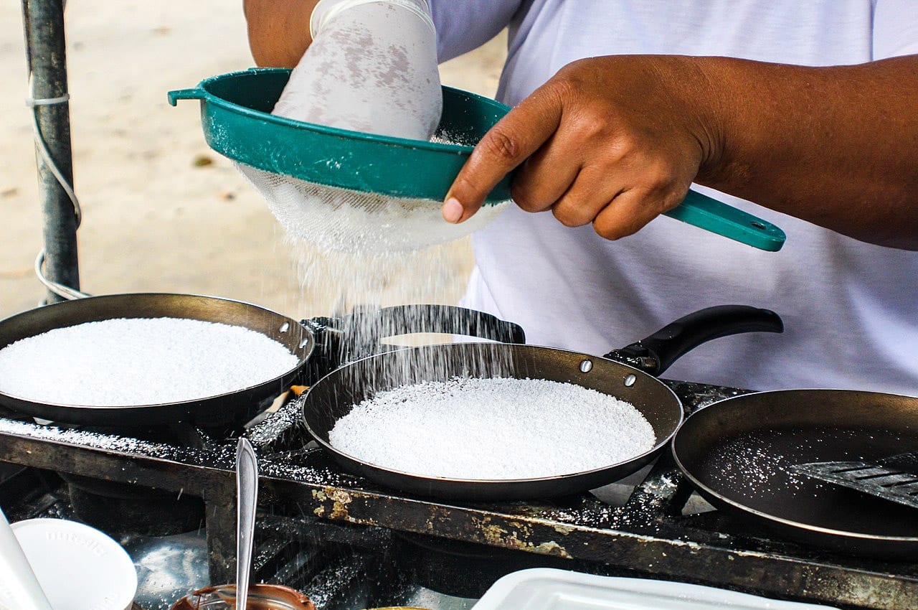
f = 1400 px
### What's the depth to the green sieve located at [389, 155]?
28.5 in or so.

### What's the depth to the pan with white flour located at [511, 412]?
34.9 in or so.

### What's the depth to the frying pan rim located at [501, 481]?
29.3 in or so.

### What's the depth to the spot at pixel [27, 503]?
36.5 in or so.

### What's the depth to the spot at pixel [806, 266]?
39.2 in or so.

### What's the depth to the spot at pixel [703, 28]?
39.1 in or so.

